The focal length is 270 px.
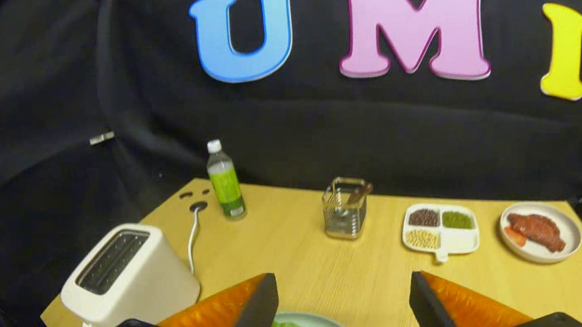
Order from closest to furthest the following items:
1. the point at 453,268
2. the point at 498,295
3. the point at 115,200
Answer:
the point at 498,295, the point at 453,268, the point at 115,200

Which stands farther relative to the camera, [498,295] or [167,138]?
[167,138]

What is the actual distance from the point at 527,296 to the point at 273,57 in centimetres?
78.6

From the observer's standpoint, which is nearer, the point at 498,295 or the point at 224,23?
the point at 498,295

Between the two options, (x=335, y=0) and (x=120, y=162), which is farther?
(x=120, y=162)

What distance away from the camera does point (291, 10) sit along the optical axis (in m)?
0.560

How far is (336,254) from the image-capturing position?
48.0 centimetres

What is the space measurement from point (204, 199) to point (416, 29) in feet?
2.478

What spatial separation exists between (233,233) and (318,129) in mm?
356

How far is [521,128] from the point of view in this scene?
0.483m

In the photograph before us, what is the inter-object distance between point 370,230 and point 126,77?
99.9 centimetres

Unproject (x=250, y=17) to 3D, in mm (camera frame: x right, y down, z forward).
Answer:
(-124, -429, 603)

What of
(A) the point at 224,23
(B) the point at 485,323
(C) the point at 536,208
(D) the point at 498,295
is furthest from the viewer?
(A) the point at 224,23

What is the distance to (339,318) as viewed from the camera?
33.8cm

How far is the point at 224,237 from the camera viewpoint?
0.581 meters

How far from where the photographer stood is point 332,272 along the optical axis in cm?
43.6

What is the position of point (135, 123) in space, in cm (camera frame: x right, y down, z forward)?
(-58.8, -17.1, 88.4)

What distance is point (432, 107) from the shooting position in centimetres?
55.0

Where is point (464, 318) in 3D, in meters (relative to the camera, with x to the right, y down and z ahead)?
(0.067, 0.074, 0.077)

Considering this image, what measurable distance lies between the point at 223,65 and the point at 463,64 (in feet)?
1.985

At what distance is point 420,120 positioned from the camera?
575 mm

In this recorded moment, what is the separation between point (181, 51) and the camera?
72.3 centimetres

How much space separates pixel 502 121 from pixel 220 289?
0.733 m
